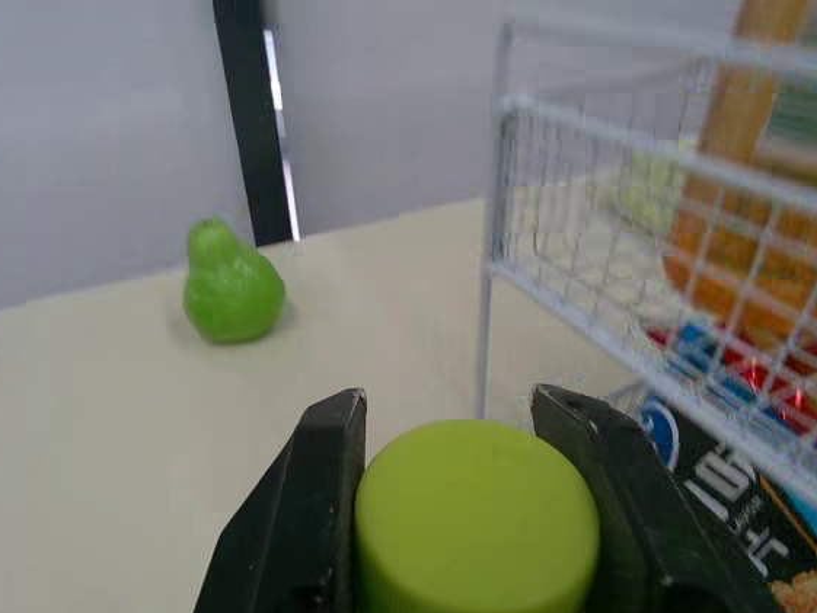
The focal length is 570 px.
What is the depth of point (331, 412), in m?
0.082
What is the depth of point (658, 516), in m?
0.061
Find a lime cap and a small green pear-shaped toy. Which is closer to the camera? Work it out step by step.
Lime cap: pixel (476, 539), depth ≈ 6.6 cm
Small green pear-shaped toy: pixel (232, 284), depth ≈ 39.6 cm
Depths: 6.6 < 39.6
Closer: lime cap
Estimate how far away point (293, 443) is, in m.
0.074
